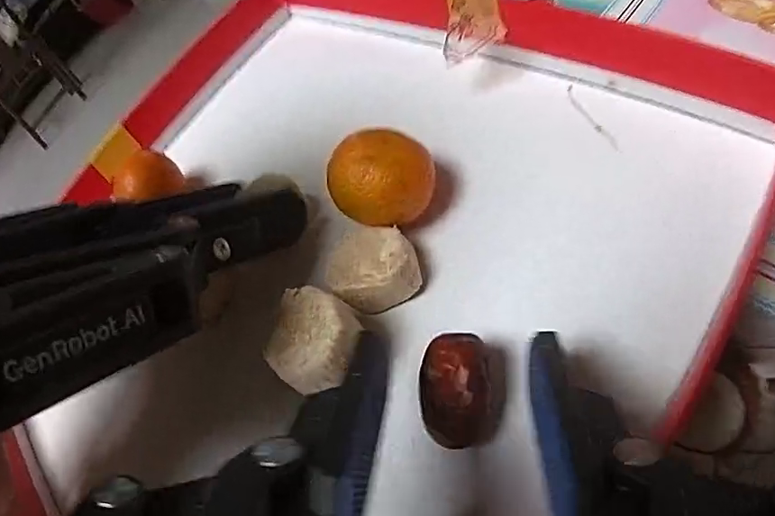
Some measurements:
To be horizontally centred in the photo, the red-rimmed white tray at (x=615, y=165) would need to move left.
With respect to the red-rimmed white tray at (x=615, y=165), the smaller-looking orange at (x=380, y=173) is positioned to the left in the frame.
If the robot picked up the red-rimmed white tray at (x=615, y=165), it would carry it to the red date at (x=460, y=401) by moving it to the left in the frame.
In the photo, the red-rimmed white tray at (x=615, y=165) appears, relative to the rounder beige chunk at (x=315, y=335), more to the right.
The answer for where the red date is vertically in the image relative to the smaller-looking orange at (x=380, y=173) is down.
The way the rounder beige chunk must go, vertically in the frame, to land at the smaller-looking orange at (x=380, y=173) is up.
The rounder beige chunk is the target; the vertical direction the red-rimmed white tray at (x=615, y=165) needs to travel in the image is down.
